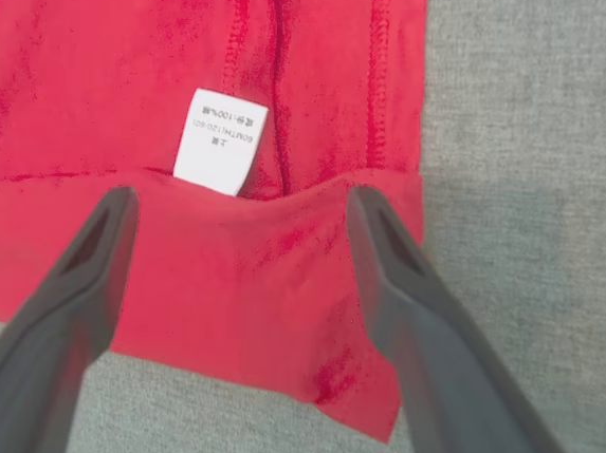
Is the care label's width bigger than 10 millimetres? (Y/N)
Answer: Y
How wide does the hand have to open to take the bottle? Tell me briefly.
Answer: This photo doesn't show any bottle.
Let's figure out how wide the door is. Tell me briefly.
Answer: I can't tell, because I don't see any door.
